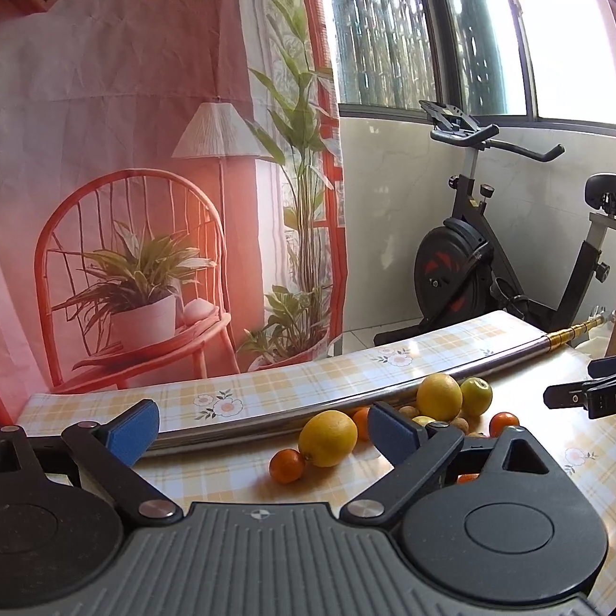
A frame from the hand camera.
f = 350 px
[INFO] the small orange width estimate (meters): 0.036
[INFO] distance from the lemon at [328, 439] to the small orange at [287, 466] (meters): 0.046
